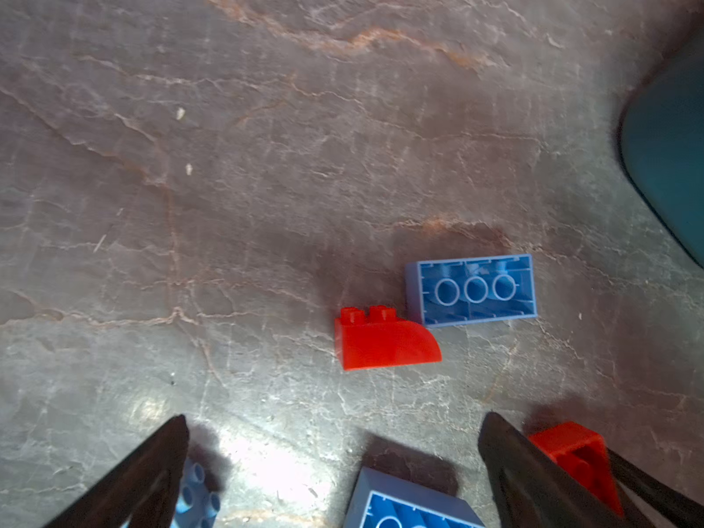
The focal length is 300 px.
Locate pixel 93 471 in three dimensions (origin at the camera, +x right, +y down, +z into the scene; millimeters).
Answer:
(-130, 97, 142)

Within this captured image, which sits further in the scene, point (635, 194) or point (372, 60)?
point (635, 194)

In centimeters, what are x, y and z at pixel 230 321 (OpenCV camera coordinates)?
(-6.6, 2.9, 15.7)

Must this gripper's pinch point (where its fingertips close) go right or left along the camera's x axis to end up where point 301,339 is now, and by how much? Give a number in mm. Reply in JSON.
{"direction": "left", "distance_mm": 22}

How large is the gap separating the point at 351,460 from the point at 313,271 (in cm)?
10.0

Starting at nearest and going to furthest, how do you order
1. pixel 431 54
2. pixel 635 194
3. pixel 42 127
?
pixel 42 127
pixel 431 54
pixel 635 194

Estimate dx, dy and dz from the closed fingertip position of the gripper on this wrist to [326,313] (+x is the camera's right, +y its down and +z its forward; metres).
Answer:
(-0.008, -0.024, 0.072)

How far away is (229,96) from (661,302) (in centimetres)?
29.7

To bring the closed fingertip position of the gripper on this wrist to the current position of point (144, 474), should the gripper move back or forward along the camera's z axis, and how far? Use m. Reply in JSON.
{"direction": "back", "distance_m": 0.024}

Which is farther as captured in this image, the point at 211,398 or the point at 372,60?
the point at 372,60

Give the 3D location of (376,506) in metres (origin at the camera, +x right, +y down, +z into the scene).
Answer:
(0.012, 0.115, 0.152)

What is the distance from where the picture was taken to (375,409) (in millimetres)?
170

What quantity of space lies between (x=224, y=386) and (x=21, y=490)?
0.341 ft

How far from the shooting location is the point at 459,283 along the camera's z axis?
16.1cm

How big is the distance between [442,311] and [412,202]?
6.1 centimetres

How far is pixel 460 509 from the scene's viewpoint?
161 millimetres

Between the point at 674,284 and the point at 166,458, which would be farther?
the point at 674,284

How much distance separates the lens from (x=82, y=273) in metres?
0.144

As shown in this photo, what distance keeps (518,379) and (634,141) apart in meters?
0.154

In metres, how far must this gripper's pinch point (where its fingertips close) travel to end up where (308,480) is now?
0.092

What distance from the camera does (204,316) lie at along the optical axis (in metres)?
0.155

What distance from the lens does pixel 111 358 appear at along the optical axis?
5.72 inches

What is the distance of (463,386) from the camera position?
0.591 ft

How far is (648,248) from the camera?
0.683 ft

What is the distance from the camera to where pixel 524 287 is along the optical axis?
165 mm

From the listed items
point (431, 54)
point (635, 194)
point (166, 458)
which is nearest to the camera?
point (166, 458)
